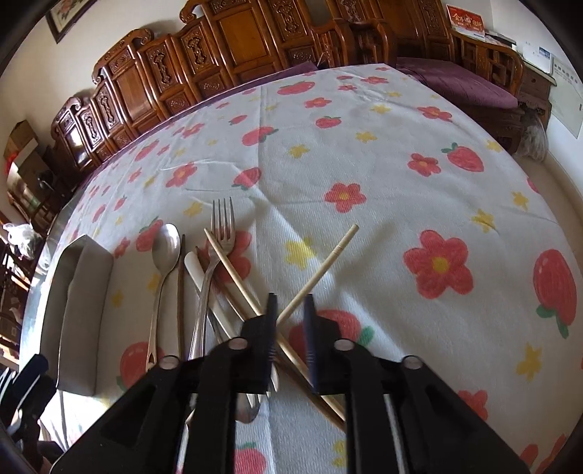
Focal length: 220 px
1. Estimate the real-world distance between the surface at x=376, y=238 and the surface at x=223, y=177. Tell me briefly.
19.1 cm
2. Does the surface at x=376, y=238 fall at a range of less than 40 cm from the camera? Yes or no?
Yes
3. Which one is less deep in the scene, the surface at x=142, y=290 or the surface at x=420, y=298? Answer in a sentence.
The surface at x=420, y=298 is nearer the lens.
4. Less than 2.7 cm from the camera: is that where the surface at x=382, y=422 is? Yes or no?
No
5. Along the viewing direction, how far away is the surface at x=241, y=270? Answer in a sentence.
It's roughly 17.9 cm from the lens.
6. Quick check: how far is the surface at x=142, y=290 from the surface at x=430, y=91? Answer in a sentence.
It's about 53.5 cm.
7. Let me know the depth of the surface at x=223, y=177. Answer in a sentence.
It's roughly 25.7 cm from the lens.
